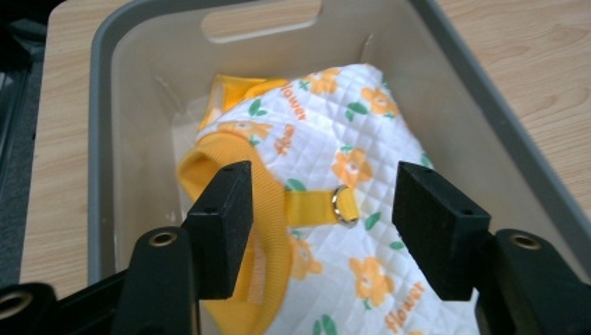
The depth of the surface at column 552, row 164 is 9.2 in.
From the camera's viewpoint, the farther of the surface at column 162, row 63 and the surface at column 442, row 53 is the surface at column 162, row 63.
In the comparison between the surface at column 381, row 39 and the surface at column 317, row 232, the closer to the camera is the surface at column 317, row 232.
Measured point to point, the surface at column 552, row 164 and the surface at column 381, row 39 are 6.5 in apart.
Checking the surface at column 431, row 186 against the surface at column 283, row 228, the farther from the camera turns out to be the surface at column 283, row 228.
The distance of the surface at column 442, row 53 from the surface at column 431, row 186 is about 4.9 in.
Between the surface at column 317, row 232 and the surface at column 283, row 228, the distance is 1.0 in.
